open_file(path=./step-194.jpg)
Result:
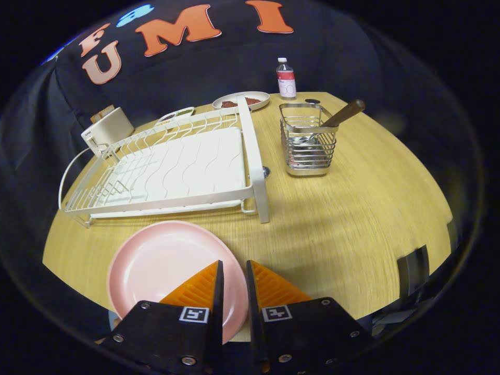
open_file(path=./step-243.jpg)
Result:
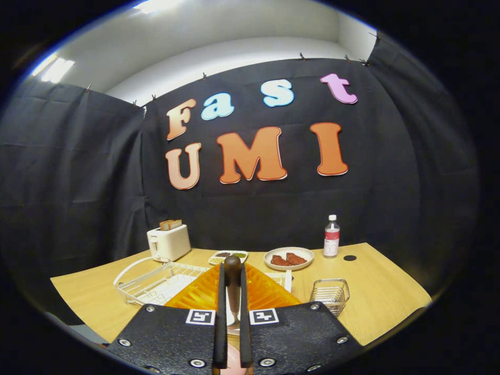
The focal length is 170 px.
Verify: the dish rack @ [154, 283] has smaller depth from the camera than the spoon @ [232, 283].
No
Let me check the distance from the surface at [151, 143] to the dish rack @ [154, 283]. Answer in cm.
106.5cm
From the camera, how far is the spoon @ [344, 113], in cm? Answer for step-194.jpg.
13.9cm
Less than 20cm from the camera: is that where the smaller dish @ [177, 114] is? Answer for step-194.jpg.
No
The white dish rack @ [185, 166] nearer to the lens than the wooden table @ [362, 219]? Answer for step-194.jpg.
No
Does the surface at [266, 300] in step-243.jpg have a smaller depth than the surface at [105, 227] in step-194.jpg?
Yes
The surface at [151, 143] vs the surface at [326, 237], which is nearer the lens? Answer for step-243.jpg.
The surface at [326, 237]
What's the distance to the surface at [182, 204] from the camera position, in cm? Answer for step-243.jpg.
94.3cm
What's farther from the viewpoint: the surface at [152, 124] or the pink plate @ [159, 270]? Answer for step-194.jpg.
The surface at [152, 124]
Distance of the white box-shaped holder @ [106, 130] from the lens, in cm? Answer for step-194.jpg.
40.6cm
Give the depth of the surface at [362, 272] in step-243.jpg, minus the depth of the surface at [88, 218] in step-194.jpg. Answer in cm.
12.5cm
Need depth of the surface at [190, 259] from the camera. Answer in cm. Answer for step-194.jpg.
17.8cm
